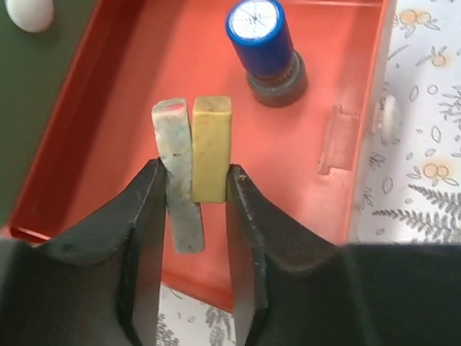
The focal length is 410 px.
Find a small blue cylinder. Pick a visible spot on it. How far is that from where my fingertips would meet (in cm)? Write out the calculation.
Where the fingertips would meet: at (196, 171), depth ≈ 14.9 cm
Small blue cylinder: at (261, 40), depth ≈ 17.6 cm
Forward = object depth - fingertip depth = 17.6 - 14.9 = 2.7 cm
Right of the fingertips ≈ 2.8 cm
Down from the fingertips ≈ -5.3 cm
Total distance = √(forward² + right² + down²) = √(2.7² + 2.8² + (-5.3)²) = 6.6 cm
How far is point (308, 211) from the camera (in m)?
0.203
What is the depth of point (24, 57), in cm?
17.5
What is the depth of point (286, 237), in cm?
7.9
